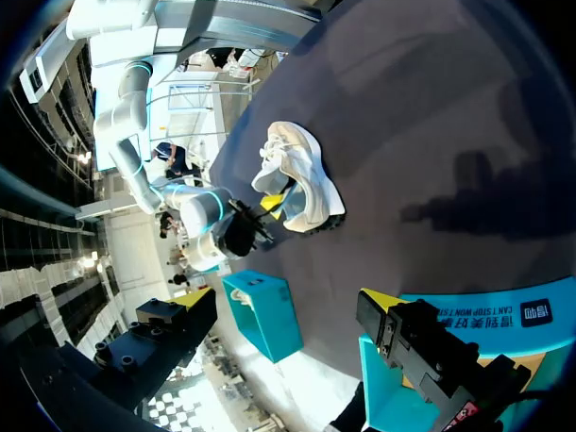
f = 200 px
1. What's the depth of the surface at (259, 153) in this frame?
64.7 cm
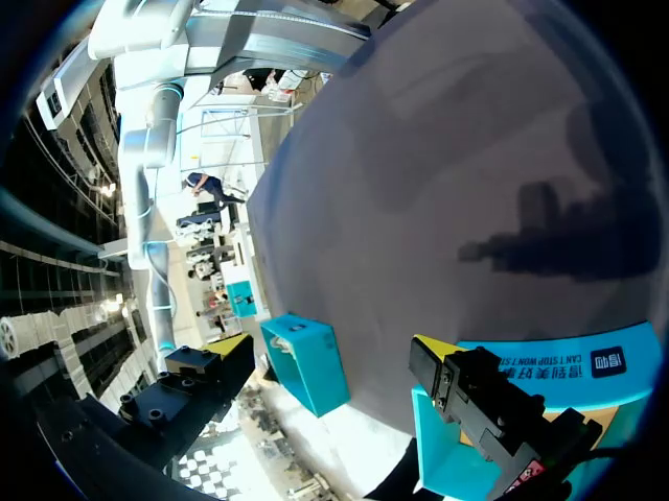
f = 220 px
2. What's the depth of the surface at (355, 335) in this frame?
55.5 cm
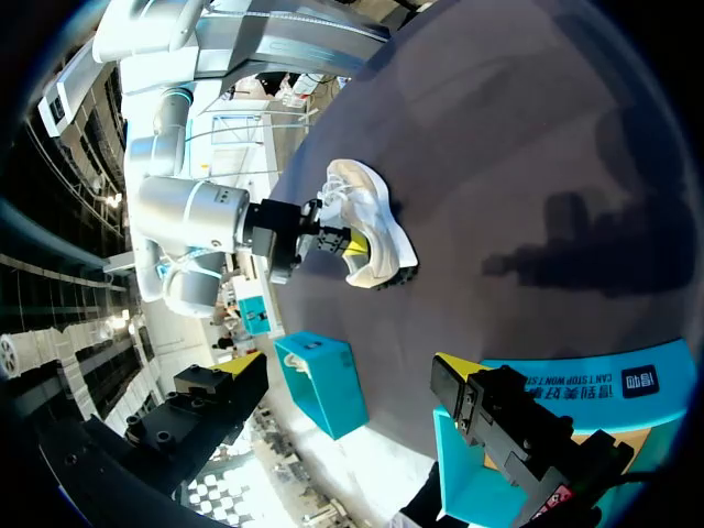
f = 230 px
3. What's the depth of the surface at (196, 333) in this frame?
588.1 cm
